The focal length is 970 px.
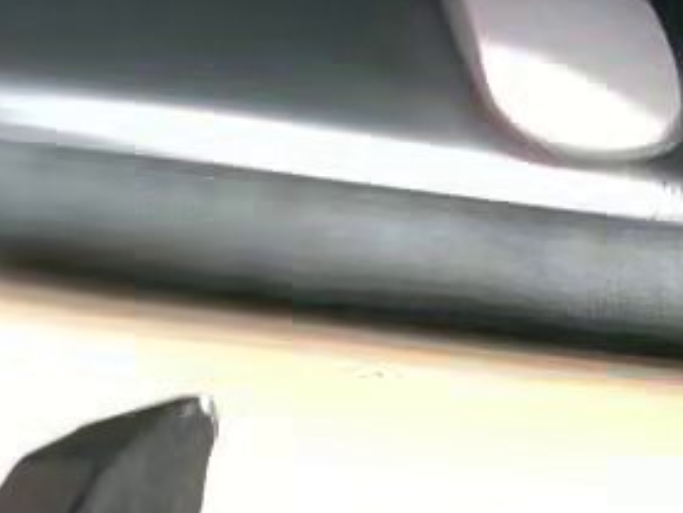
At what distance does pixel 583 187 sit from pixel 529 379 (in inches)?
1.98

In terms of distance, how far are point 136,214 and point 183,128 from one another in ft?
0.08

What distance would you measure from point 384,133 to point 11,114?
0.08 m

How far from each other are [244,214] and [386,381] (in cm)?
4.6

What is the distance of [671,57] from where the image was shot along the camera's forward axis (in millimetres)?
257

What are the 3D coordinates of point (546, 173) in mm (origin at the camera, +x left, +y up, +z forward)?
(-48, 19, 223)

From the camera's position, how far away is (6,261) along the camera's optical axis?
20.2cm

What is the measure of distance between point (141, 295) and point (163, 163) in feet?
0.09

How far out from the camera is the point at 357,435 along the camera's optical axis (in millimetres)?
185

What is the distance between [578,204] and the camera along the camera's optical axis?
0.22 meters

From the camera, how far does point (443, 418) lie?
0.623 ft

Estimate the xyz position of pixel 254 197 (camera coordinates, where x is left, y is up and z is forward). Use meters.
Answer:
(0.018, 0.012, 0.209)

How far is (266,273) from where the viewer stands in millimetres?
202

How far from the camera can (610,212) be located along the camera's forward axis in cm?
22.0

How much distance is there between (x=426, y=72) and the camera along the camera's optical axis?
241 millimetres

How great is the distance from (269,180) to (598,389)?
8.3 cm

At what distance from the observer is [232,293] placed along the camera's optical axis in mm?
203

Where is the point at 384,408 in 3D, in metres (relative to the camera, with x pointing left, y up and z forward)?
(-0.009, -0.030, 0.191)
